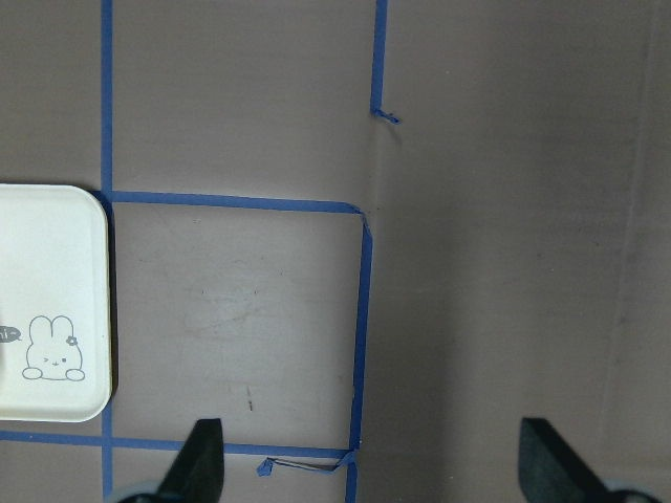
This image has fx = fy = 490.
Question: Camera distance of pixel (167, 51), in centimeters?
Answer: 42.8

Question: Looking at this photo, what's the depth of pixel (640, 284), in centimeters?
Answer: 45.3

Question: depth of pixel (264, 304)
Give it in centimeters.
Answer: 45.6

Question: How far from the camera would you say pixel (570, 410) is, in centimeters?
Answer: 46.8

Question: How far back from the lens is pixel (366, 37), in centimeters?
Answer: 42.6

